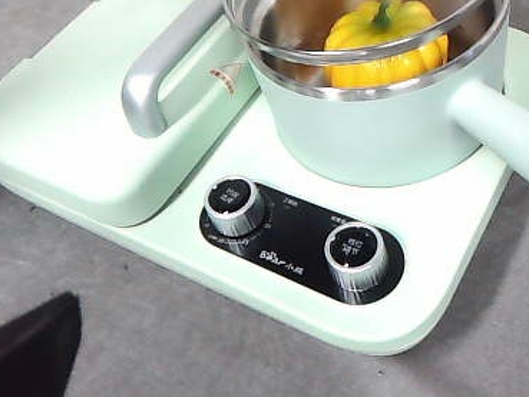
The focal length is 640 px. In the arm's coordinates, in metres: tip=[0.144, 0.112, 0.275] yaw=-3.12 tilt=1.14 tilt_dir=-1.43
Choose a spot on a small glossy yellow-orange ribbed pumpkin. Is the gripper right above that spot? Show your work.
Small glossy yellow-orange ribbed pumpkin: pixel (419, 63)
Spot straight below the gripper: below the image
Gap right in the image ≈ 0.025 m
Gap up in the image ≈ 0.205 m
Image right, in the arm's axes = (cos(yaw), sin(yaw)) = (cos(-3.12), sin(-3.12)) = (-1.000, -0.022)
Image up, in the arm's axes = (-sin(yaw), cos(yaw)) = (0.022, -1.000)
Move = gap right × image right + gap up × image up = 0.025 × (-1.000, -0.022) + 0.205 × (0.022, -1.000) = (-0.020, -0.206) m
Goal = tip + move = (0.144, 0.112) + (-0.020, -0.206) = (0.124, -0.094) m
Length of the move = √((-0.020)² + (-0.206)²) = 0.207 m
Lined up (within 0.02 m)? 0.207 ≥ 0.02, so no
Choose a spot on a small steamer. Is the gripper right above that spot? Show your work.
Small steamer: pixel (384, 122)
Spot straight below the gripper: below the image
Gap right in the image ≈ 0.003 m
Gap up in the image ≈ 0.190 m
Image right, in the arm's axes = (cos(yaw), sin(yaw)) = (cos(-3.12), sin(-3.12)) = (-1.000, -0.022)
Image up, in the arm's axes = (-sin(yaw), cos(yaw)) = (0.022, -1.000)
Move = gap right × image right + gap up × image up = 0.003 × (-1.000, -0.022) + 0.190 × (0.022, -1.000) = (0.001, -0.190) m
Goal = tip + move = (0.144, 0.112) + (0.001, -0.190) = (0.145, -0.078) m
Length of the move = √(0.001² + (-0.190)²) = 0.190 m
Lined up (within 0.02 m)? 0.190 ≥ 0.02, so no
